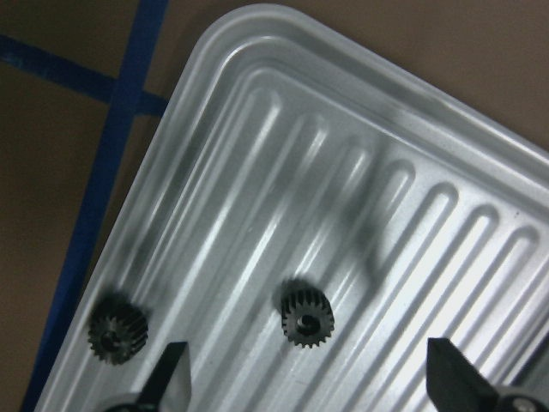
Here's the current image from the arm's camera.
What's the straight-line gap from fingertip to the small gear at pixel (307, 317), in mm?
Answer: 13 mm
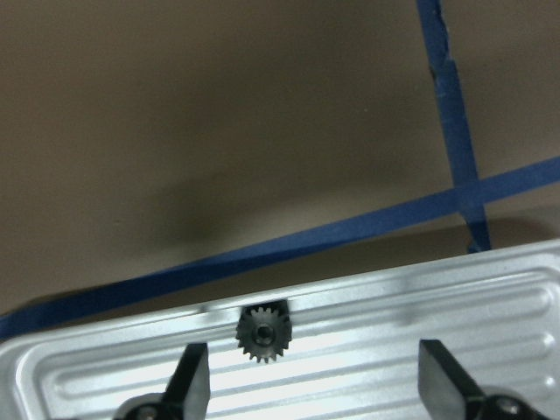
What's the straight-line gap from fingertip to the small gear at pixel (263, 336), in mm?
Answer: 22 mm
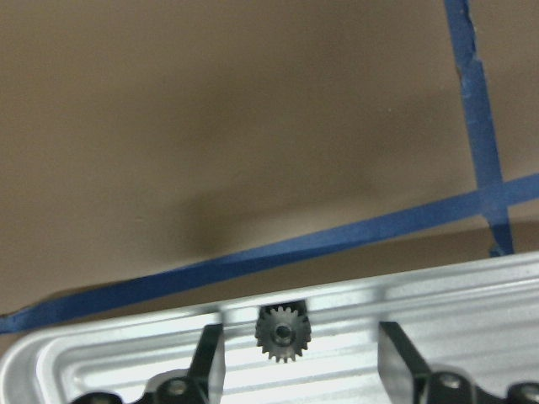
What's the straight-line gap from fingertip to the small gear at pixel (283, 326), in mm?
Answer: 18 mm
